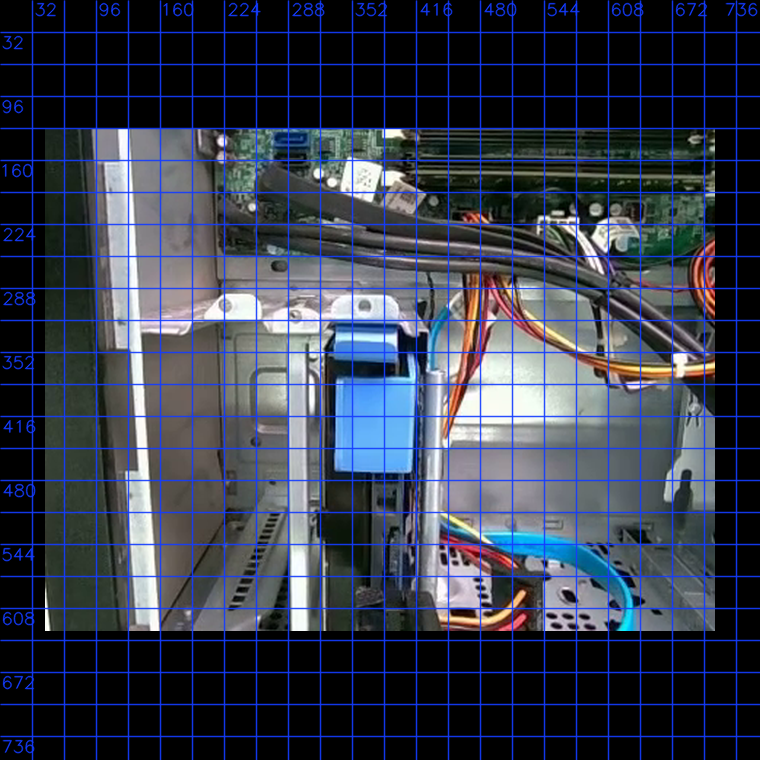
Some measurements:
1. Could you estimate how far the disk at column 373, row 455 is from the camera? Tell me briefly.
Close to 156 mm.
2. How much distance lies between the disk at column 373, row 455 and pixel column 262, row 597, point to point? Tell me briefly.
Somewhere around 103 mm.
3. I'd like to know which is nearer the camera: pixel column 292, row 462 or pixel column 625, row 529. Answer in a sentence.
The nearer one is pixel column 292, row 462.
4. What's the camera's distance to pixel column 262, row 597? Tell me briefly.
223 mm from the camera.
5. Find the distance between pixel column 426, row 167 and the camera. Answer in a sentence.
The camera is 263 mm from pixel column 426, row 167.
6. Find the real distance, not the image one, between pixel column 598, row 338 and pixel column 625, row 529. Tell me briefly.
Roughly 138 mm in a straight line.
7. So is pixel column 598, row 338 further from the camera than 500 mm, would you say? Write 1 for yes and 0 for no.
0
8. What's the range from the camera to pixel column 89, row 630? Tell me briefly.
Around 148 mm.
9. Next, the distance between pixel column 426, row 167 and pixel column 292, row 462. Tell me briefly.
Straight line: 164 mm.
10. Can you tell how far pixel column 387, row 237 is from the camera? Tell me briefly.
211 mm.
